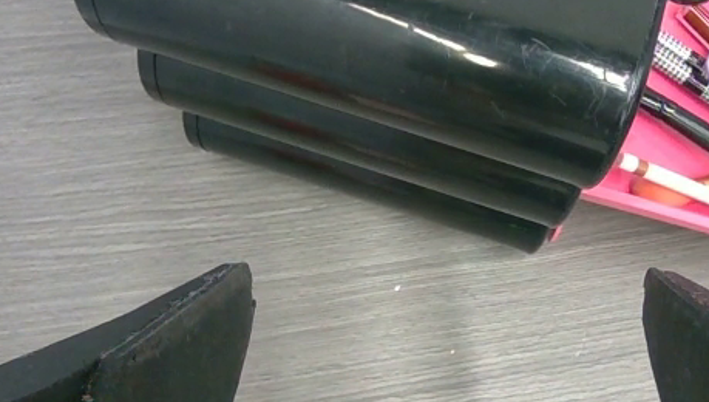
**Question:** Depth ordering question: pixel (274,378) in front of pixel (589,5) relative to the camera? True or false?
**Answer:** false

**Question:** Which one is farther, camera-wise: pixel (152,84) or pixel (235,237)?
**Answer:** pixel (235,237)

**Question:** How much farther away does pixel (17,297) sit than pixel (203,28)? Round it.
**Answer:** 16 centimeters

